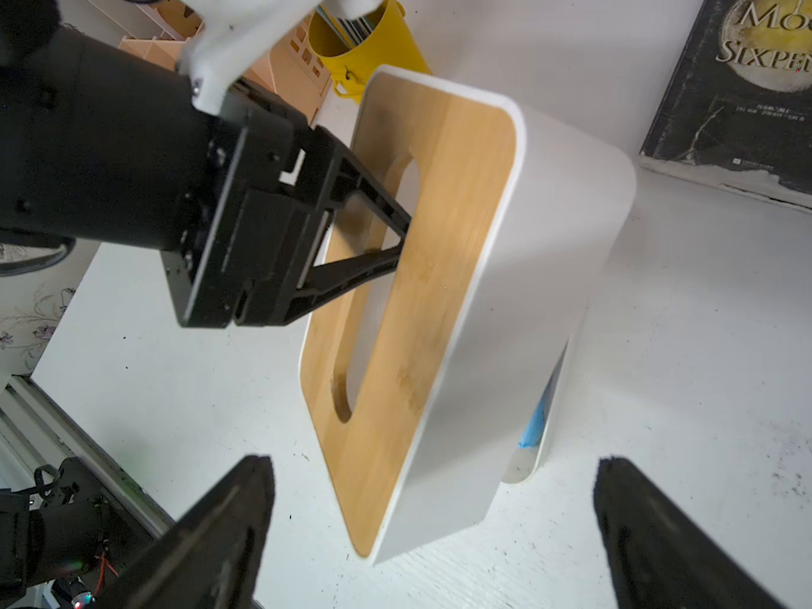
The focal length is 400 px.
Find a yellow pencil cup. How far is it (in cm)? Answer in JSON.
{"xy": [388, 46], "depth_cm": 37.7}
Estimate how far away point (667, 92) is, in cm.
34.3
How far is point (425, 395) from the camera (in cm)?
13.4
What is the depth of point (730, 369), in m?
0.283
